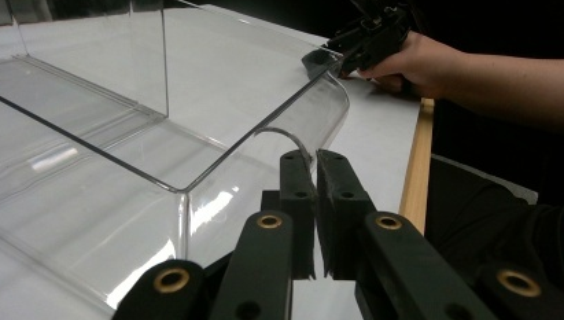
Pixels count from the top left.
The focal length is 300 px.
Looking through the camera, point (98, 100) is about 27.4 centimeters away.
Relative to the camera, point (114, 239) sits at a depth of 16.5 centimeters.
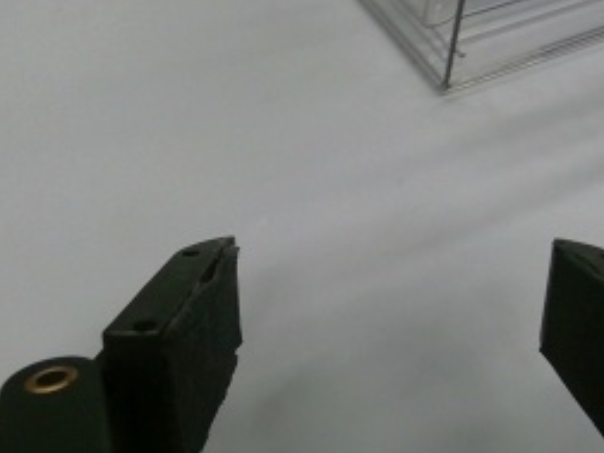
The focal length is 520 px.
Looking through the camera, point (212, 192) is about 15.8 centimeters away.
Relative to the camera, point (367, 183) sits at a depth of 15.6 centimeters.
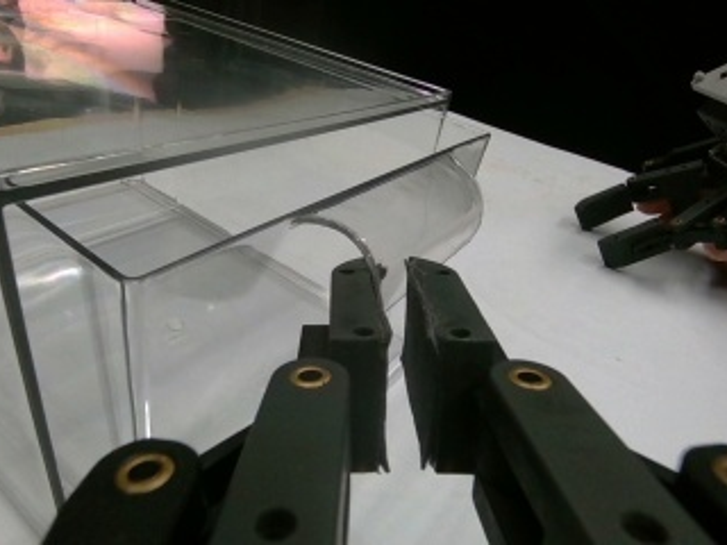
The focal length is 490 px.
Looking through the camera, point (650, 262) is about 38.0 centimeters away.
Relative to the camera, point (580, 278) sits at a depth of 33.2 centimeters.
